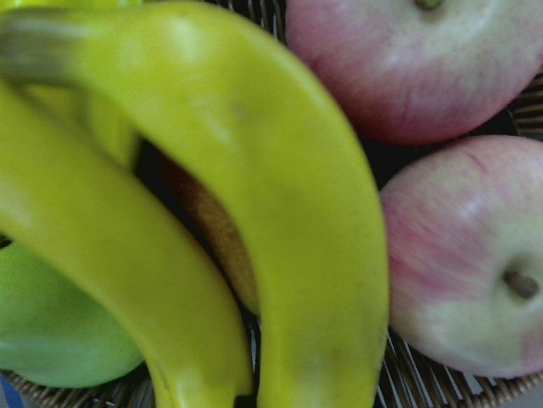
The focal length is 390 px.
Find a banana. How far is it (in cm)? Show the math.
Pixel: (76, 208)
Edges: (73, 282), (160, 205)
Apparent size = √((160 − 73)² + (282 − 205)²) = 116 px
Real size ≈ 3.2 cm
Distance = focal length × real size / apparent size = 390 × 3.2 / 116 = 10.8 cm
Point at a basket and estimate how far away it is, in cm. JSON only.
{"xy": [413, 382], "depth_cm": 17.6}
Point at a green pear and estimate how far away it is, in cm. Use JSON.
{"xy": [61, 340], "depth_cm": 14.0}
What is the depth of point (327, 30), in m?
0.12
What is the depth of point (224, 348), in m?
0.13
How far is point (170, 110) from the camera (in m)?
0.09
